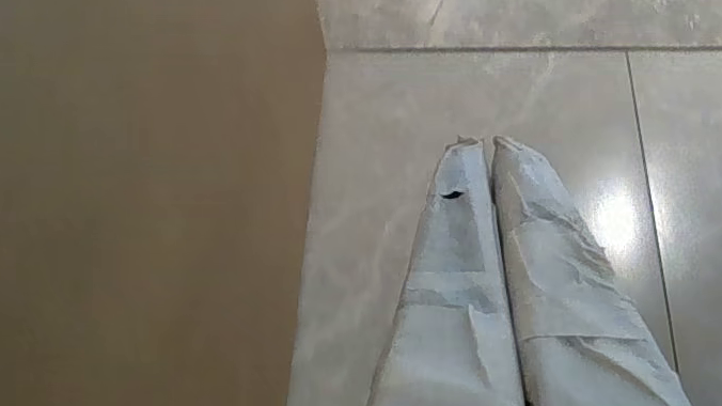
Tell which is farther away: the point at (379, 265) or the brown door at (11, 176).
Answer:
the point at (379, 265)
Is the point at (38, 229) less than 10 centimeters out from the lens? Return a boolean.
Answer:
false
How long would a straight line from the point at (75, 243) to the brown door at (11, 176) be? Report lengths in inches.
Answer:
2.1 inches
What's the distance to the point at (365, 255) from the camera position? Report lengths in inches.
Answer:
31.5 inches
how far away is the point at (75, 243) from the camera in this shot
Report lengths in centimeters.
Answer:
33.1 centimeters
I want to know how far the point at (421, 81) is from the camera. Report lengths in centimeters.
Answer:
92.0 centimeters
